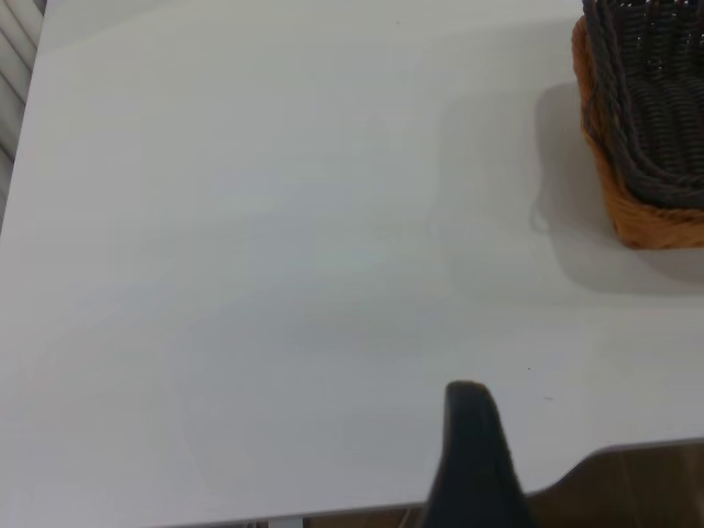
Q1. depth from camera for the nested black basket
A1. 53.1 cm

